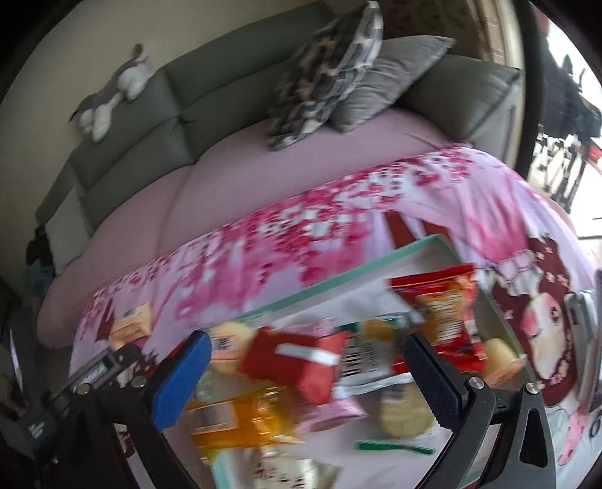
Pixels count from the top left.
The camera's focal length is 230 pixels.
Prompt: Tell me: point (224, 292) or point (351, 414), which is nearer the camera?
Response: Point (351, 414), by the look of it.

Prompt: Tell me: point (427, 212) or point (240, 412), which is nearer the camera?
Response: Point (240, 412), by the look of it.

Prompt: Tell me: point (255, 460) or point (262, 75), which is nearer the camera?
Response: Point (255, 460), by the look of it.

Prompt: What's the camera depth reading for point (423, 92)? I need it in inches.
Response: Point (423, 92) sits about 14.6 inches away.

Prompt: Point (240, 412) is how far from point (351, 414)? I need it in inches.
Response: About 3.4 inches, straight-line.

